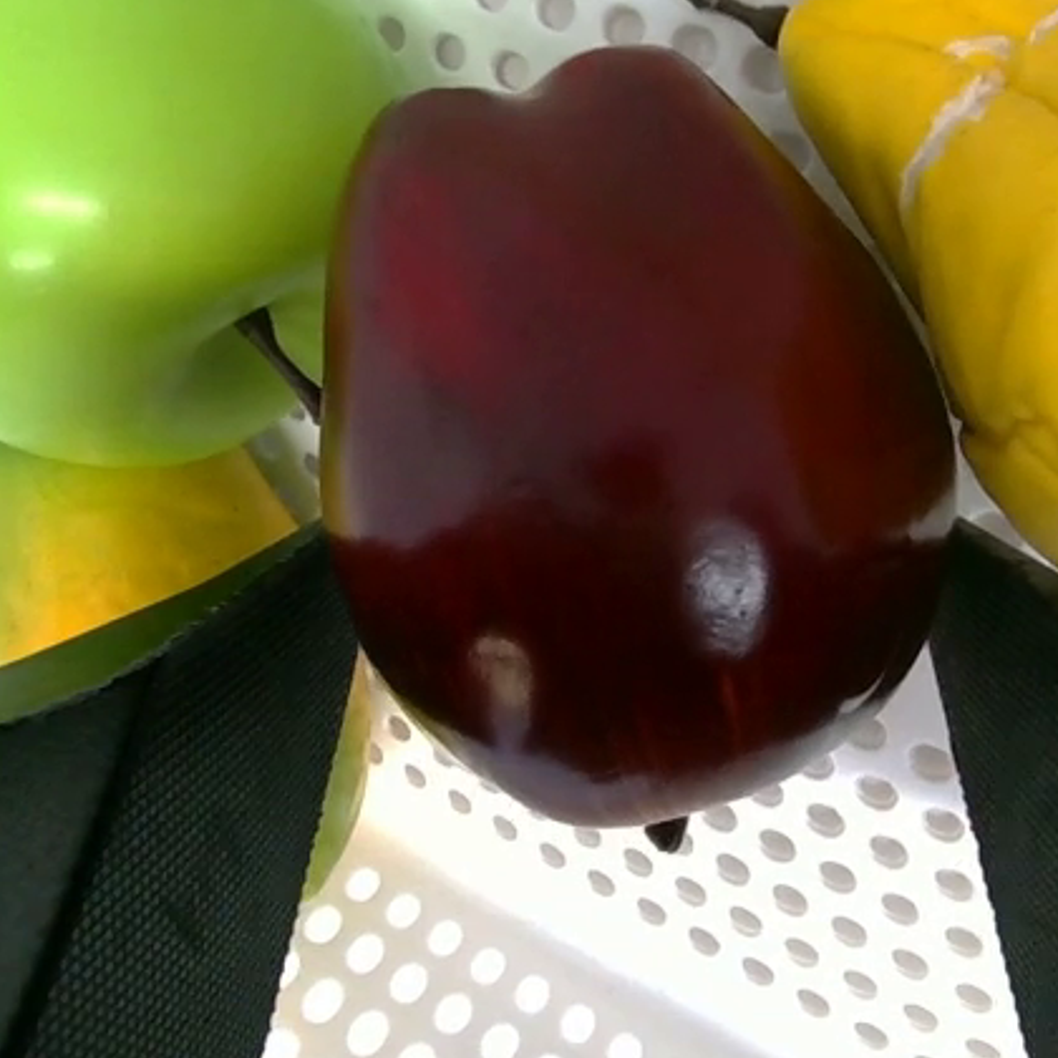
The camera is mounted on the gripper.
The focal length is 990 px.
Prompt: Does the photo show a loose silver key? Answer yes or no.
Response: no

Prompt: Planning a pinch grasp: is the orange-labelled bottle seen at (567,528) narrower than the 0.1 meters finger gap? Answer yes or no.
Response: I can't tell, because I don't see any orange-labelled bottle.

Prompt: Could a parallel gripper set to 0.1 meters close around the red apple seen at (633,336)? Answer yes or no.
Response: yes

